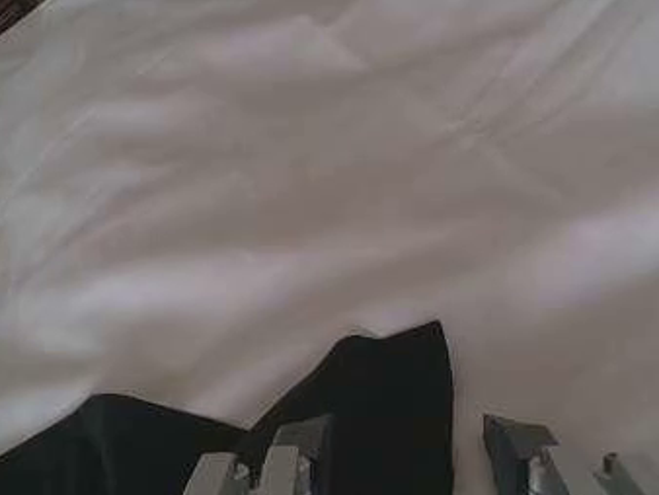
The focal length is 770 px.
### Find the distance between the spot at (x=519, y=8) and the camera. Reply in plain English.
The distance from the camera to the spot at (x=519, y=8) is 14.0 inches.

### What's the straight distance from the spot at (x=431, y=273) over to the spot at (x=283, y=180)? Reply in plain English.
The spot at (x=431, y=273) and the spot at (x=283, y=180) are 5.1 inches apart.

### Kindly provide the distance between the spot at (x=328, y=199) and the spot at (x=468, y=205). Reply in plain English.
Between the spot at (x=328, y=199) and the spot at (x=468, y=205), the distance is 3.1 inches.

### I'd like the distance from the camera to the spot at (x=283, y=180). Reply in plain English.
From where the picture was taken, the spot at (x=283, y=180) is about 15.2 inches away.

